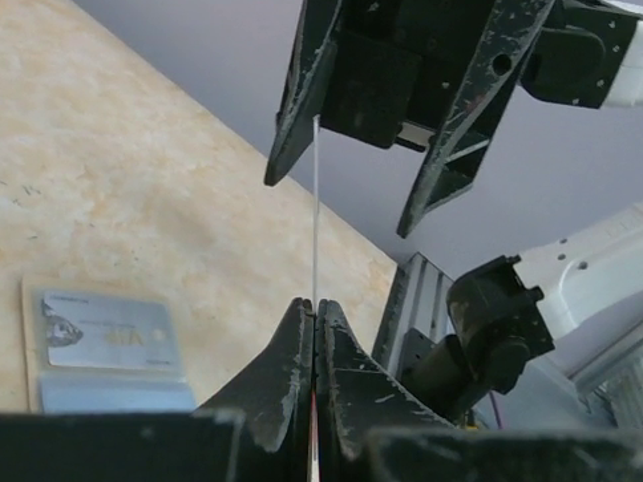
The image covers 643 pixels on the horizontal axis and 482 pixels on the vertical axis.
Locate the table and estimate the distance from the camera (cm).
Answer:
[75, 158], 49.7 cm

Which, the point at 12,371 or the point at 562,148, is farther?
the point at 562,148

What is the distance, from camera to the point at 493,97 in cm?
23.7

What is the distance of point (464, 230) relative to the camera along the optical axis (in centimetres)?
81.2

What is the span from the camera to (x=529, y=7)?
229 millimetres

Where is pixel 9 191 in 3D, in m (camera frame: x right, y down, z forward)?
(-0.229, -0.036, 0.417)

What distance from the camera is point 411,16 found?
25.7 centimetres

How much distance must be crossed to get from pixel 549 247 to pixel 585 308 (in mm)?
58

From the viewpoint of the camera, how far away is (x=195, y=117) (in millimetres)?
717

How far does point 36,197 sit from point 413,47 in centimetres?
31.3

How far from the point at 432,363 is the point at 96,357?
297 mm

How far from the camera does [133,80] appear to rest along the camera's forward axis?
2.235 feet

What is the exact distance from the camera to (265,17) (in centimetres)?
76.6

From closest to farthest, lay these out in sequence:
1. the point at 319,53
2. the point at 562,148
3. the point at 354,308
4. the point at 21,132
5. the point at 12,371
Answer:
the point at 319,53 → the point at 12,371 → the point at 21,132 → the point at 354,308 → the point at 562,148

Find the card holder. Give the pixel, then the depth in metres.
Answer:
[108,391], 0.338 metres

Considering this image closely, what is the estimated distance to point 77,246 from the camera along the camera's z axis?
1.375ft

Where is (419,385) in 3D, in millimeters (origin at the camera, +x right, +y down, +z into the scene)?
(89, 132, 526)

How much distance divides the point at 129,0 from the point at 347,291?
0.523 meters

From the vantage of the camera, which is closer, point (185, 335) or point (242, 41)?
point (185, 335)
